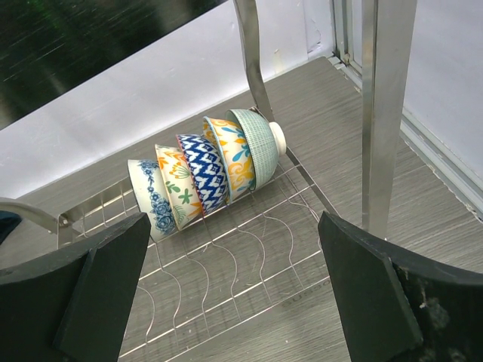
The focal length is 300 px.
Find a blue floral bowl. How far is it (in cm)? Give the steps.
Pixel: (145, 173)
Endpoints: (140, 160), (163, 237)
Apparent span = sqrt((163 - 140)^2 + (237 - 160)^2) = 80 px
Actual span ≈ 10.4 cm
Distance = focal length * actual span / apparent span = 300 * 10.4 / 80 = 39.0 cm
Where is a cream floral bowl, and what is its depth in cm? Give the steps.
Pixel: (183, 197)
Endpoints: (169, 147), (190, 220)
Apparent span = sqrt((190 - 169)^2 + (220 - 147)^2) = 76 px
Actual span ≈ 9.6 cm
Distance = focal length * actual span / apparent span = 300 * 9.6 / 76 = 37.9 cm
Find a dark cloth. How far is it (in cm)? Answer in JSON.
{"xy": [10, 220], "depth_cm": 61.0}
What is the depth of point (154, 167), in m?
0.376
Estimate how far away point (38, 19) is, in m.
0.080
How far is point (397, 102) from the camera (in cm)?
15.7
